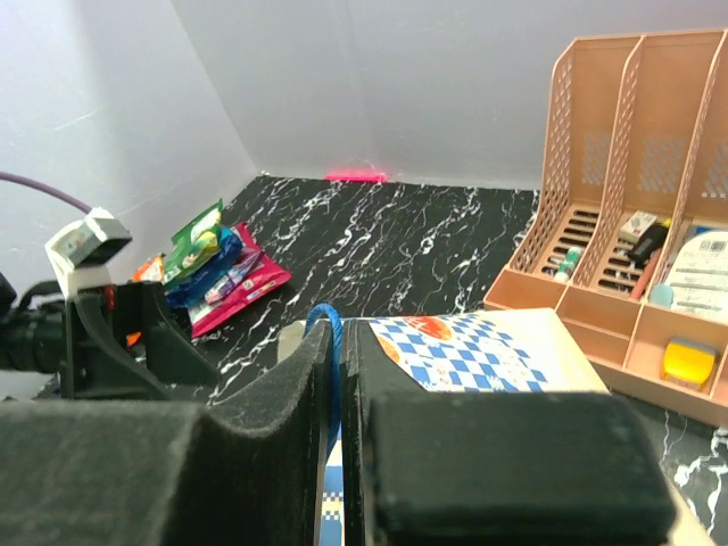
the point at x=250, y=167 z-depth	1.181 m
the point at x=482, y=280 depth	0.691 m
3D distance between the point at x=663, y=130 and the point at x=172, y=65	0.926 m
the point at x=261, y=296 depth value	0.809 m
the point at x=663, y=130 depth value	0.583 m
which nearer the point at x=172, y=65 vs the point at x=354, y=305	The point at x=354, y=305
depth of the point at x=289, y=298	0.787 m
